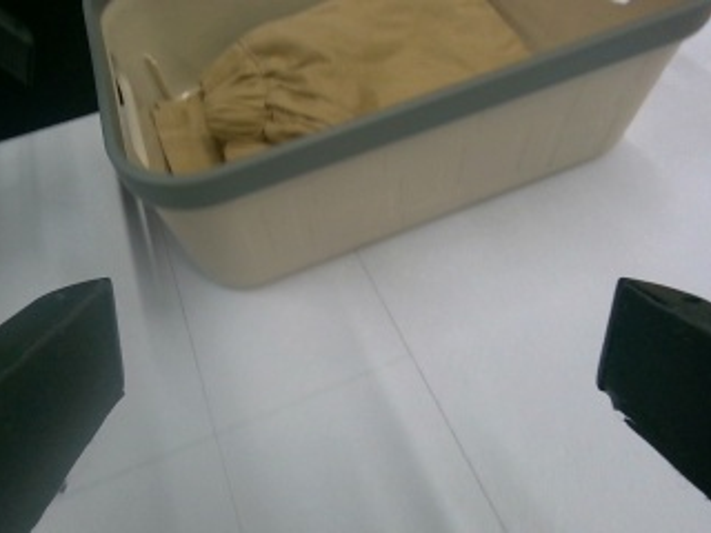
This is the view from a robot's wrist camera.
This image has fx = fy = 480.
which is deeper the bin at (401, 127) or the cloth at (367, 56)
The cloth
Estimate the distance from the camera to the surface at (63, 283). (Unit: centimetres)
25.0 centimeters
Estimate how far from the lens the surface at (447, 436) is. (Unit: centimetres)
20.0 centimeters
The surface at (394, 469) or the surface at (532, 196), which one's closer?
The surface at (394, 469)
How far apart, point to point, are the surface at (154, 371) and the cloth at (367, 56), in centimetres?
21.5 centimeters
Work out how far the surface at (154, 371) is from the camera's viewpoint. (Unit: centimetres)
22.1 centimeters
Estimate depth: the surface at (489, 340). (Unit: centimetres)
22.2 centimeters
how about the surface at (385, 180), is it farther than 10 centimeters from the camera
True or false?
True
